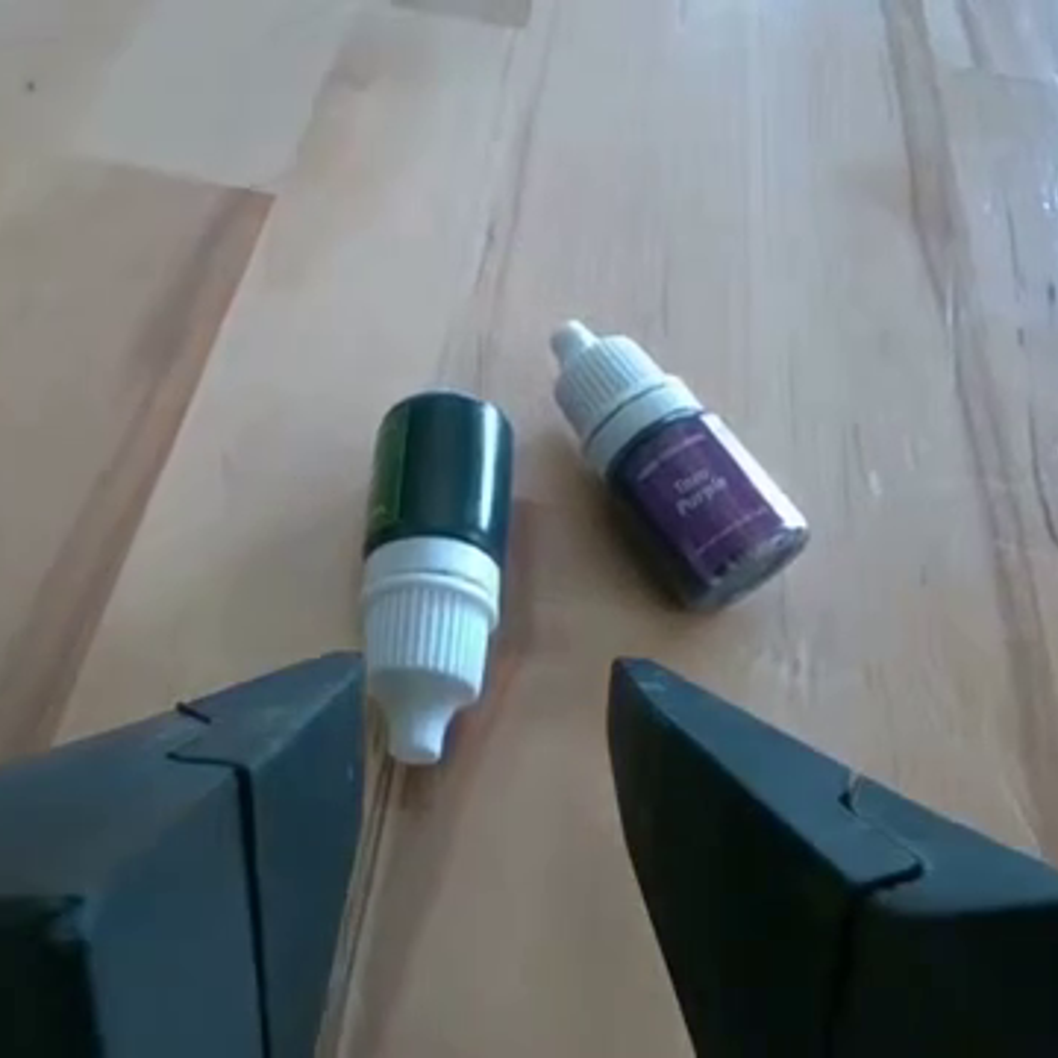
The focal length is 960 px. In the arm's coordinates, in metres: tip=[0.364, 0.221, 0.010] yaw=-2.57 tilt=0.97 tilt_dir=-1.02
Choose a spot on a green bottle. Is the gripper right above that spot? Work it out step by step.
Green bottle: pixel (436, 527)
Where the gripper would land: (484, 754)
Gap right in the image: about -0.006 m
Gap up in the image: about 0.024 m
Image right, in the arm's axes = (cos(yaw), sin(yaw)) = (cos(-2.57), sin(-2.57)) = (-0.841, -0.541)
Image up, in the arm's axes = (-sin(yaw), cos(yaw)) = (0.541, -0.841)
Move = gap right * image right + gap up * image up = -0.006 * (-0.841, -0.541) + 0.024 * (0.541, -0.841) = (0.018, -0.017) m
New position = tip + move = (0.364, 0.221) + (0.018, -0.017) = (0.382, 0.204) m
Length of the move = sqrt(0.018^2 + (-0.017)^2) = 0.025 m
Lined up (within 0.02 m)? 0.025 >= 0.02, so no
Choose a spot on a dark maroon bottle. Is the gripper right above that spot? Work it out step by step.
Dark maroon bottle: pixel (692, 489)
Where the gripper would land: (484, 754)
Gap right in the image: about 0.028 m
Gap up in the image: about 0.033 m
Image right, in the arm's axes = (cos(yaw), sin(yaw)) = (cos(-2.57), sin(-2.57)) = (-0.841, -0.541)
Image up, in the arm's axes = (-sin(yaw), cos(yaw)) = (0.541, -0.841)
Move = gap right * image right + gap up * image up = 0.028 * (-0.841, -0.541) + 0.033 * (0.541, -0.841) = (-0.006, -0.043) m
New position = tip + move = (0.364, 0.221) + (-0.006, -0.043) = (0.358, 0.178) m
Length of the move = sqrt((-0.006)^2 + (-0.043)^2) = 0.043 m
Lined up (within 0.02 m)? 0.043 >= 0.02, so no
